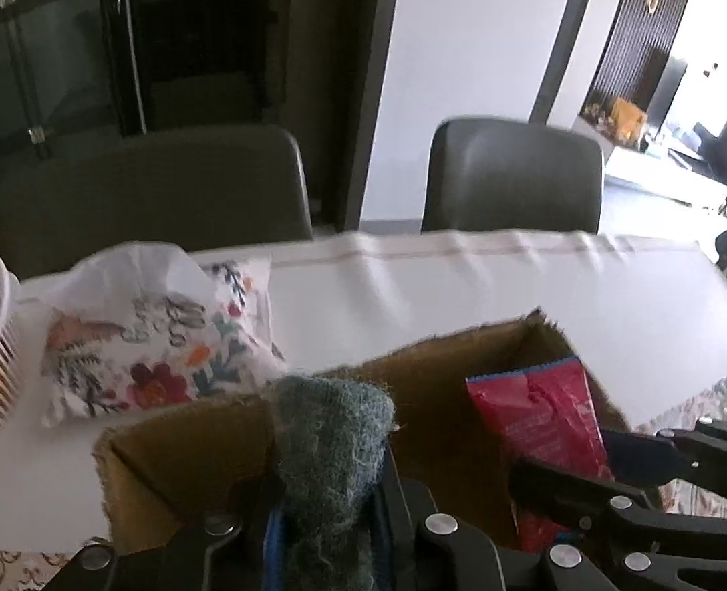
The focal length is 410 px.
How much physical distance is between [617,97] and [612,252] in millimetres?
2477

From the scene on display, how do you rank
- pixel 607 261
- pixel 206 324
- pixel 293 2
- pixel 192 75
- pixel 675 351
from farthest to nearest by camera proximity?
pixel 192 75 → pixel 293 2 → pixel 607 261 → pixel 675 351 → pixel 206 324

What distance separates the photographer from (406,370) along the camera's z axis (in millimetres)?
190

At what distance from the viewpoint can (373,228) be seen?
1.571m

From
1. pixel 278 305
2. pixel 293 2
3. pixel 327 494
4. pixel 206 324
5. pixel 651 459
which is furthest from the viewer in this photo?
pixel 293 2

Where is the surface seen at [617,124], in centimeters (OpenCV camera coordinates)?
(160.1, -111.7, 206.8)

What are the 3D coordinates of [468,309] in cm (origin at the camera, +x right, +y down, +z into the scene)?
(11.0, 1.4, 42.2)

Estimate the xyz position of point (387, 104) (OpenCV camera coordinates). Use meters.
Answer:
(0.086, -0.606, 1.203)

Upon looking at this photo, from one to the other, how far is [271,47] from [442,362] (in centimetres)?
134.7

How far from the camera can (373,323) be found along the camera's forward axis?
39.0 cm

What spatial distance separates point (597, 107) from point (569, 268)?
238.7 centimetres

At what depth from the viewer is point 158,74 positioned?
3.758 feet

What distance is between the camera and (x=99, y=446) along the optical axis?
0.130 meters

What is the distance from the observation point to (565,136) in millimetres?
580

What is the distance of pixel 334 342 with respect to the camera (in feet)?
1.207

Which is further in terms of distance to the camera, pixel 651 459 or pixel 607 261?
pixel 607 261

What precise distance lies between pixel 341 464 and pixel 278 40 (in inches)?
55.81

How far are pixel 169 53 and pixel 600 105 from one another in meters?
2.464

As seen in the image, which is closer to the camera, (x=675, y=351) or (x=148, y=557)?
(x=148, y=557)

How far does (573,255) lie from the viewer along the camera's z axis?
20.86 inches

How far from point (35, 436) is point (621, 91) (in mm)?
3193

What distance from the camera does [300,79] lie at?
128.0cm

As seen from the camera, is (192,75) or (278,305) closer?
(278,305)
